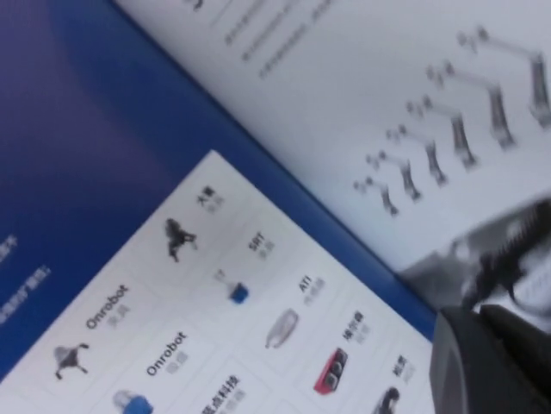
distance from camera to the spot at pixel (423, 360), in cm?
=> 24.2 centimetres
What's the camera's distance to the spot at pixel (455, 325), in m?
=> 0.101 metres
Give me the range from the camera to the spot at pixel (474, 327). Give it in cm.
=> 9.9 centimetres
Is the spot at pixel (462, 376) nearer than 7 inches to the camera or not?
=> yes
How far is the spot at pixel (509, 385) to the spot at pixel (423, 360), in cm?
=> 17.1 centimetres
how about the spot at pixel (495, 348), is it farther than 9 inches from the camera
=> no
